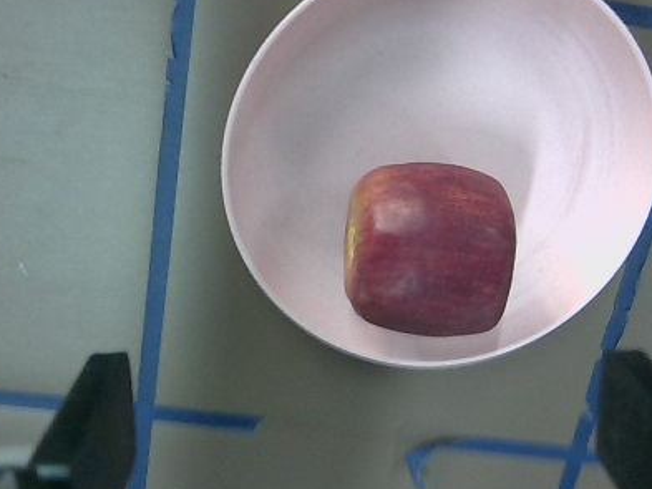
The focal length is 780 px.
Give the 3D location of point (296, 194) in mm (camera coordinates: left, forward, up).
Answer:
(14, 368, 24)

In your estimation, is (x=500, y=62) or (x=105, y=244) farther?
(x=105, y=244)

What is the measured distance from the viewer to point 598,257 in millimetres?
372

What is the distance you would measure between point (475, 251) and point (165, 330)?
6.93 inches

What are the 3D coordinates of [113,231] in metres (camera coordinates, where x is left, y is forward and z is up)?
(0.104, 0.379, 0.007)

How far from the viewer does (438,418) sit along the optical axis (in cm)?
43.2

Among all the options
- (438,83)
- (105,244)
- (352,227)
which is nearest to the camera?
(352,227)

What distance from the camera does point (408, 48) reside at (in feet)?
1.13

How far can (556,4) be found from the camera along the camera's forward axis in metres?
0.33

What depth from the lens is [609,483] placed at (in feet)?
1.49

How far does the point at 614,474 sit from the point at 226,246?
0.27m

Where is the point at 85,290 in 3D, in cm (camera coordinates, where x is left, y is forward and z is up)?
(12.1, 39.1, -2.3)

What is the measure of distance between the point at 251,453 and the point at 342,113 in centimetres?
19.9

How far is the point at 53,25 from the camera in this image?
1.109 feet

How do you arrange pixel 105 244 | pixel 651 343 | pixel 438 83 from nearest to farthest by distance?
pixel 438 83 → pixel 105 244 → pixel 651 343

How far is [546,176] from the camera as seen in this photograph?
37.3 centimetres

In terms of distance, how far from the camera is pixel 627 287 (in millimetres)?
405

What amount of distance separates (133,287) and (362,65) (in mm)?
159

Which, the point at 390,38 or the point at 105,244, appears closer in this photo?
the point at 390,38

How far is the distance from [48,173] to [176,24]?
9.5cm

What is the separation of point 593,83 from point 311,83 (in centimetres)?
12.6

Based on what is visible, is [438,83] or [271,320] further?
[271,320]

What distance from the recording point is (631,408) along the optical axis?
132 mm
